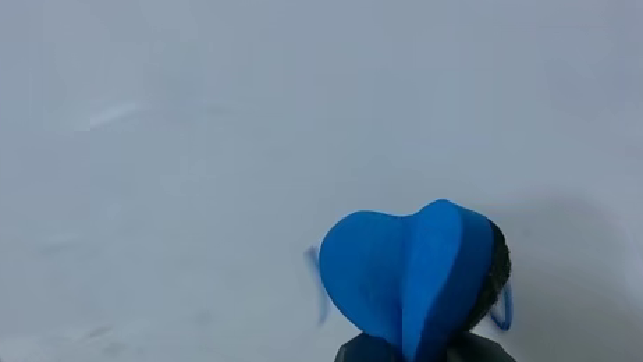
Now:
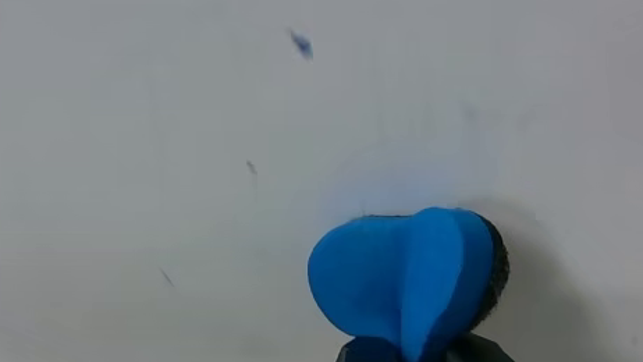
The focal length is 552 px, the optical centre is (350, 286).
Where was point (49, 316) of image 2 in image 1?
[158, 352]
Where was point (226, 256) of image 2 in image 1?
[268, 321]
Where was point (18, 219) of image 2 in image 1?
[148, 294]
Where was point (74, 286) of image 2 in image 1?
[176, 334]
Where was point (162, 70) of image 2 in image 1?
[236, 221]
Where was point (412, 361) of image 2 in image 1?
on the gripper
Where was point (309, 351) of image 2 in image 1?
out of view
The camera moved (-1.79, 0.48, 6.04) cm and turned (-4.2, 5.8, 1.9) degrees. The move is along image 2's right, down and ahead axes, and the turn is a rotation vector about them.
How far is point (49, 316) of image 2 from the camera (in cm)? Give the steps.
Match in image 1: (158, 352)
Lens distortion: small
With the camera's turn undone = (158, 352) rotated by (4.2, -5.8, -1.9) degrees = (96, 321)
Parallax in x = 96 - 49 = 47 px
Pixels from centre = 96 - 350 = -254 px
Depth = (focal length · move right - pixels from centre · move ahead) / parallax = (552 · (-1.79) - (-254) · 6.04) / 47 = (-988.08 - (-1534.16)) / 47 = 546.08 / 47 = 11.6 cm
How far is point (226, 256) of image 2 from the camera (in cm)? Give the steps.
Match in image 1: (268, 321)
Lens distortion: small
With the camera's turn undone = (268, 321) rotated by (4.2, -5.8, -1.9) degrees = (211, 284)
Parallax in y = 284 - 256 = 28 px
Pixels from centre = 284 - 286 = -2 px
Depth = (focal length · move down - pixels from centre · move ahead) / parallax = (552 · 0.48 - (-2) · 6.04) / 28 = (264.96 - (-12.08)) / 28 = 277.04 / 28 = 9.9 cm
